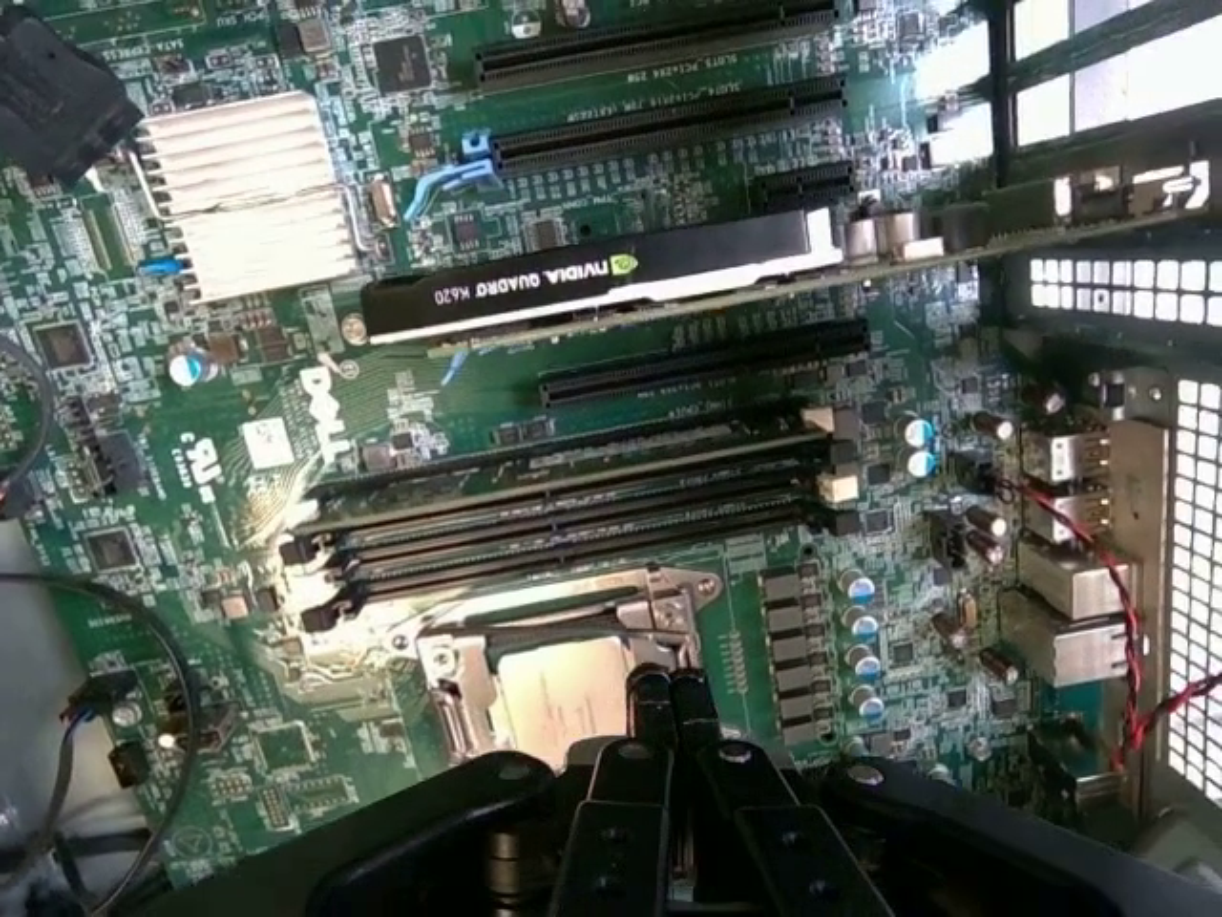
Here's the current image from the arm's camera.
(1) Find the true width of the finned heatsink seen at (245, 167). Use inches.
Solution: Somewhere near 1.7in.
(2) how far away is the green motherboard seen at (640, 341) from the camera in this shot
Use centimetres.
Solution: It's about 20.8cm away.
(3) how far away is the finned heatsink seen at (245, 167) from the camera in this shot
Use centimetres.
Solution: I'd say 18.3cm.
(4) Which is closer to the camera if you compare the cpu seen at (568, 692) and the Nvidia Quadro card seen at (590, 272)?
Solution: Pretty sure it's the Nvidia Quadro card.
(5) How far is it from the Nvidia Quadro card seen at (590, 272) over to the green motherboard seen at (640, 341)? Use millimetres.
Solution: 75mm
